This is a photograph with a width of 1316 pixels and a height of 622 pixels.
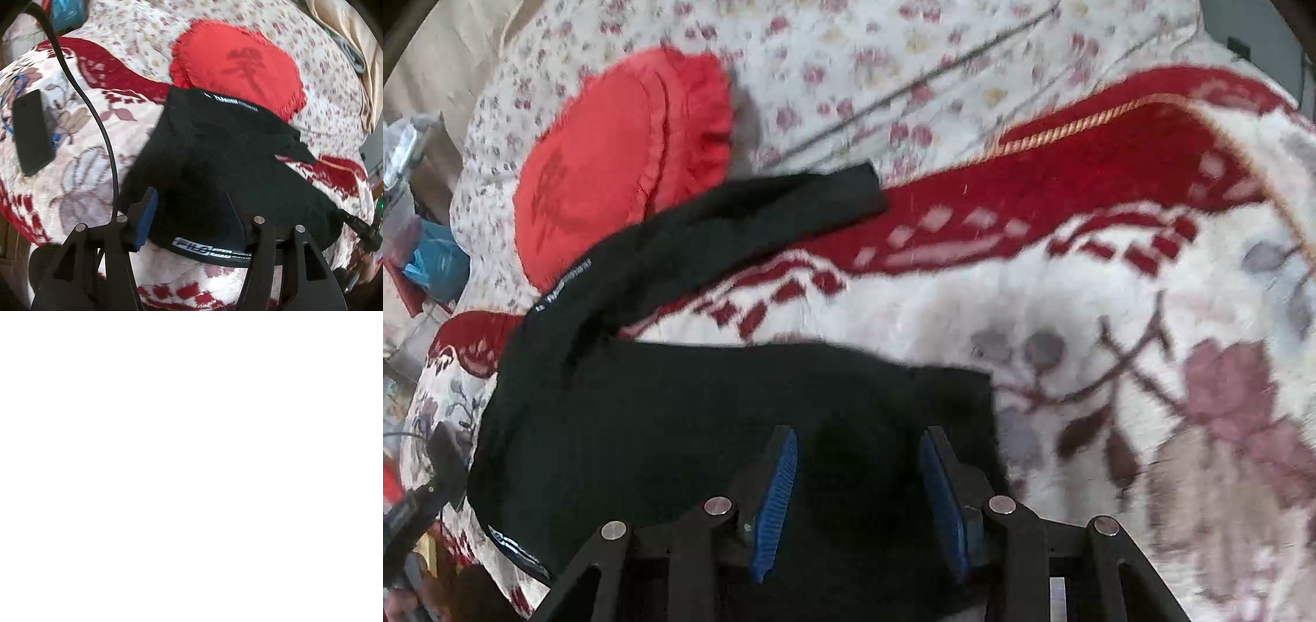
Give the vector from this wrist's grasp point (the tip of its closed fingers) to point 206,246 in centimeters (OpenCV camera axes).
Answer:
(1.9, 6.9, 1.6)

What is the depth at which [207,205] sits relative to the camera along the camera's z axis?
0.573 ft

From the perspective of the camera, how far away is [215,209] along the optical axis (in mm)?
174

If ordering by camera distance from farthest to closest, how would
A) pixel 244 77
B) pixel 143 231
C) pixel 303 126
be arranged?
pixel 303 126
pixel 244 77
pixel 143 231

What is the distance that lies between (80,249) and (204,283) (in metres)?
0.162

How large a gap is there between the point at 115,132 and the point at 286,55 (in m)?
0.491

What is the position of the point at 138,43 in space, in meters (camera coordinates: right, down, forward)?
(-0.170, -0.376, 0.360)

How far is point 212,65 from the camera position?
297mm

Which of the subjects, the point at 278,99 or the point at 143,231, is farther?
the point at 278,99

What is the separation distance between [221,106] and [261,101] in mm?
117

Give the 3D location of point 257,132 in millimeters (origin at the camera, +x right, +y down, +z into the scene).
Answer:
(141, -49, 282)

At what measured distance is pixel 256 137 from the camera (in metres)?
0.264

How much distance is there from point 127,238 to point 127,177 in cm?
11.7

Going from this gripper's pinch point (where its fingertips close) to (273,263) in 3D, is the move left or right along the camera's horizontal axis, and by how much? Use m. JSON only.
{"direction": "right", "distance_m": 0.036}

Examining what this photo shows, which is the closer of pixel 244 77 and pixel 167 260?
pixel 167 260

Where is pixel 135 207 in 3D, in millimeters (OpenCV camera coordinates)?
(-35, 33, 87)

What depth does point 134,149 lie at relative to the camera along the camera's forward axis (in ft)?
0.659

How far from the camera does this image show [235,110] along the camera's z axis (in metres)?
0.302

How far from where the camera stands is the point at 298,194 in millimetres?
232

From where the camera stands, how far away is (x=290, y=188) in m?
0.234

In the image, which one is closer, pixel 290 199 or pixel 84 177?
pixel 84 177

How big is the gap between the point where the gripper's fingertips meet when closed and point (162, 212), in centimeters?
5.1

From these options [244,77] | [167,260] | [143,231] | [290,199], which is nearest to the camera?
[143,231]

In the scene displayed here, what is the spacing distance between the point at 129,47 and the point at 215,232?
55.8 centimetres

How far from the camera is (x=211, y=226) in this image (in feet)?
0.523

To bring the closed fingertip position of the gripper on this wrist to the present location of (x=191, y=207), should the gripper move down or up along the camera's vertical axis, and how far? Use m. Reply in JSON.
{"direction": "down", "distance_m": 0.026}

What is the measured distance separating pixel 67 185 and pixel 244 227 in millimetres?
209
